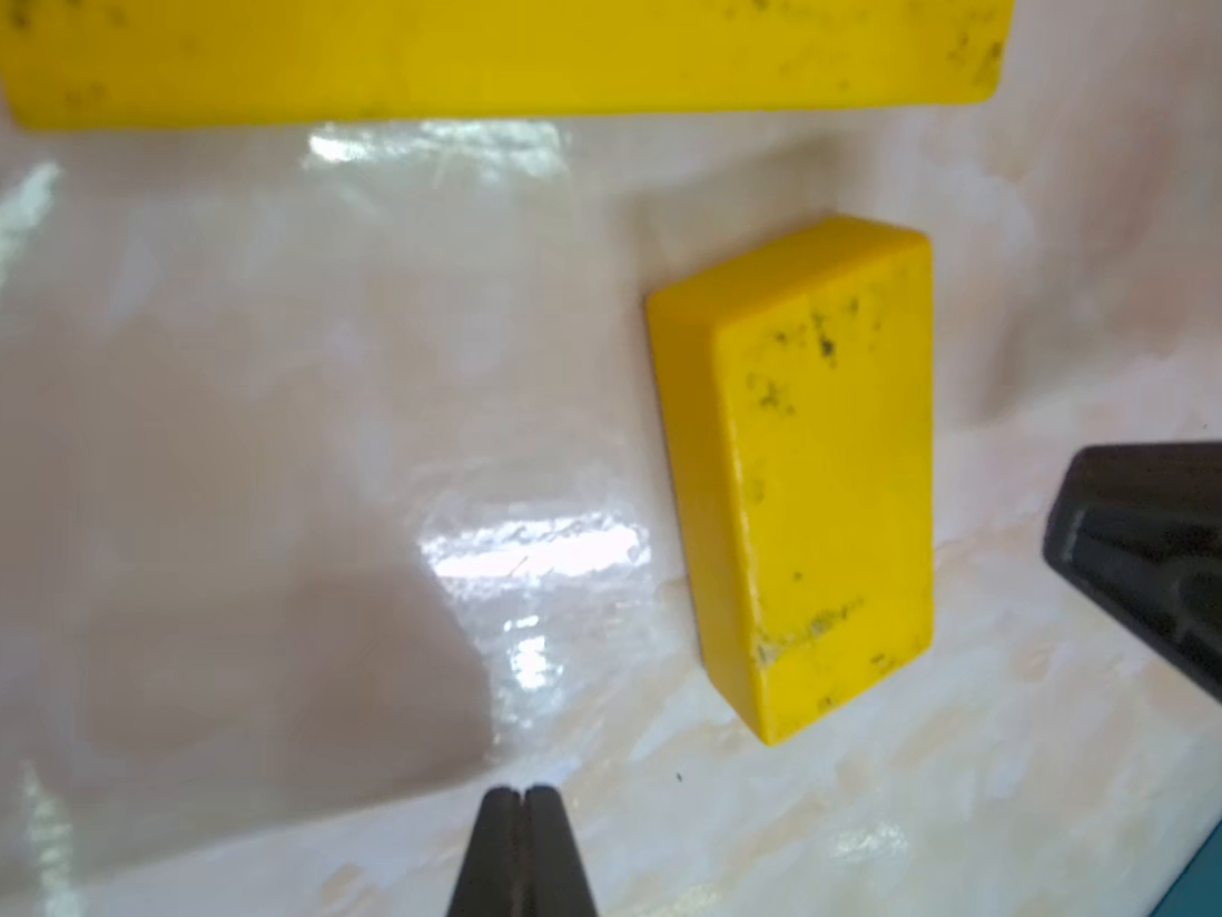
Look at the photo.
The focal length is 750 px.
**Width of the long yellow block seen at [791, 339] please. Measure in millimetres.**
32

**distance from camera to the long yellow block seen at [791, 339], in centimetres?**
7.9

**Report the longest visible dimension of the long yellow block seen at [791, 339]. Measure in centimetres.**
5.9

